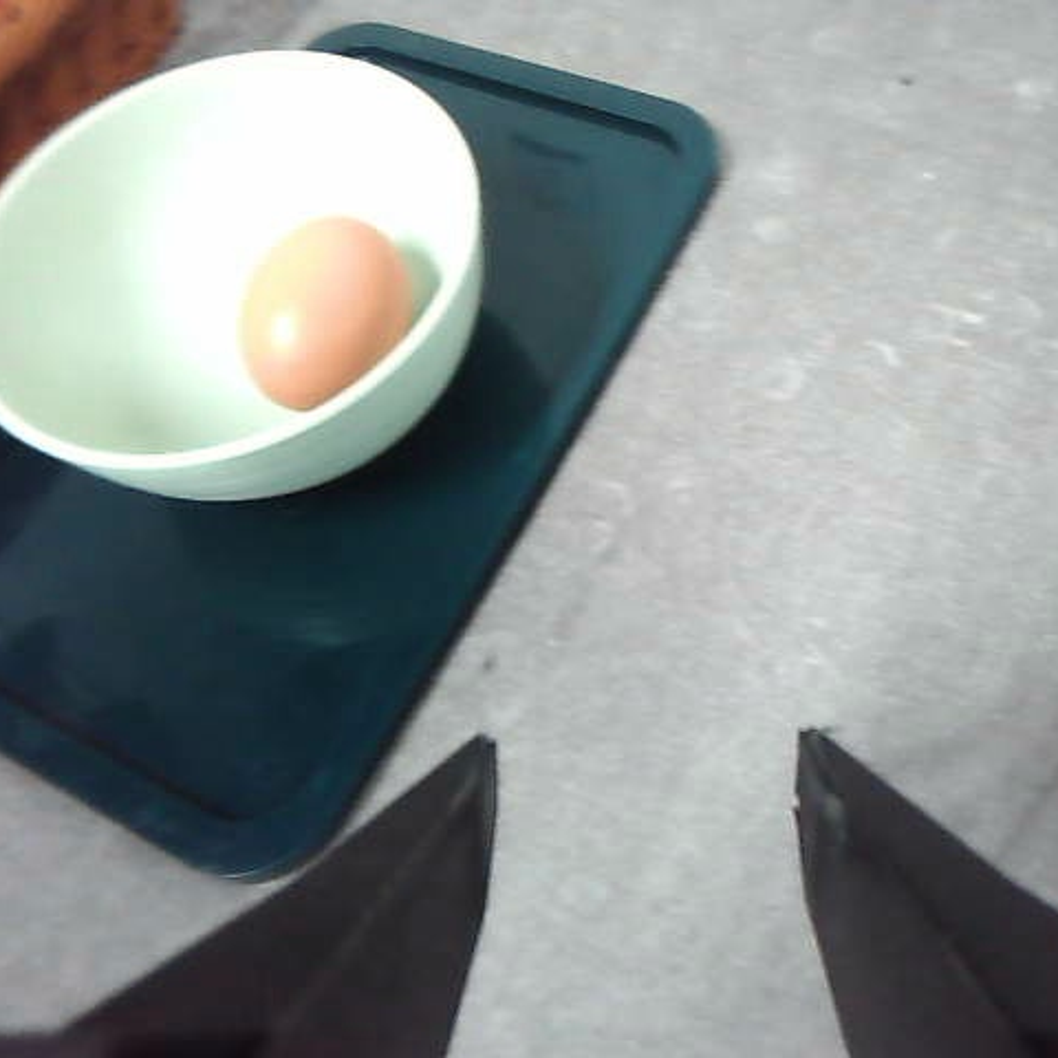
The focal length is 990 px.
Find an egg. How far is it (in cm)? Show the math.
Position in the image: (327, 307)
Edge pixels: (249, 369), (393, 246)
Apparent span = √((393 - 249)² + (369 - 246)²) = 189 px
Real span ≈ 5.1 cm
Distance = focal length × real span / apparent span = 990 × 5.1 / 189 = 26.7 cm
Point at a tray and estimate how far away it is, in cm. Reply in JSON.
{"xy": [206, 666], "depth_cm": 26.4}
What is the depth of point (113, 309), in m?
0.285
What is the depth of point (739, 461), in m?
0.280
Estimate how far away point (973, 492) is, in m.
0.269
